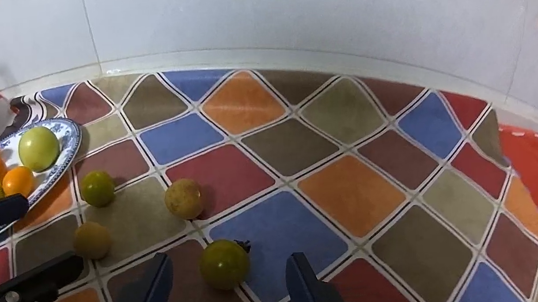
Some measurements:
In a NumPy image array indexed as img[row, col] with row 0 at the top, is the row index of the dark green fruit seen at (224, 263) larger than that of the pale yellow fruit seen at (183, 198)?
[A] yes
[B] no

A

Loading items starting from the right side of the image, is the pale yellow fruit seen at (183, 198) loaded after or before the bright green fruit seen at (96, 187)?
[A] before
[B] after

A

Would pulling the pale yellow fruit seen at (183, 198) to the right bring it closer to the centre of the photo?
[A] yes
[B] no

A

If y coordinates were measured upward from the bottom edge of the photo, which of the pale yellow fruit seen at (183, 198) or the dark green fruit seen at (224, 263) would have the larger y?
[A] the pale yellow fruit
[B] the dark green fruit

A

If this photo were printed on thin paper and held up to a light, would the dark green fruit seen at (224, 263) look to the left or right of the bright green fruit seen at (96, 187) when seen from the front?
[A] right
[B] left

A

